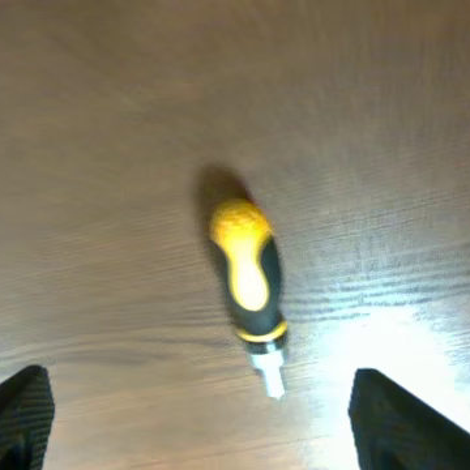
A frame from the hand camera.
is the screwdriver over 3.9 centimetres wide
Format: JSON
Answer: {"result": false}
